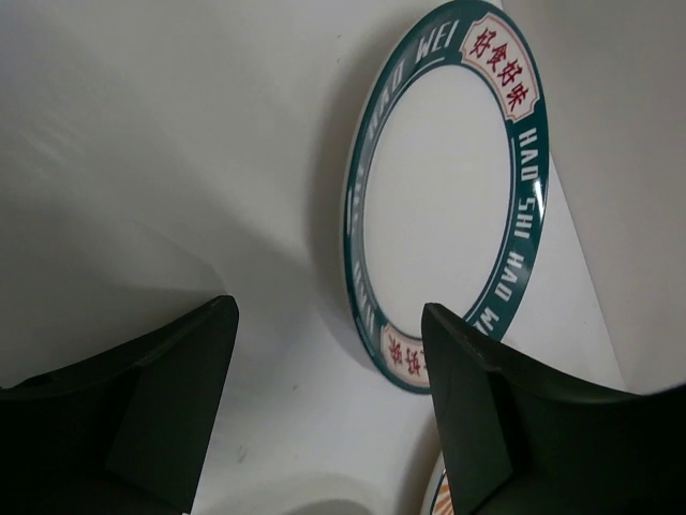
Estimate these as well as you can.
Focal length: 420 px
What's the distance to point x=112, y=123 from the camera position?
Approximately 4.5in.
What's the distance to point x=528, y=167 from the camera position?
Approximately 11.0in.
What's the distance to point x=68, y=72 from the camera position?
Approximately 4.2in.
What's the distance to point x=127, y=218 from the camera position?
Approximately 4.8in.
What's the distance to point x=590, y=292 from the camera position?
Approximately 20.3in.
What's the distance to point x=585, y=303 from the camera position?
Approximately 20.1in.
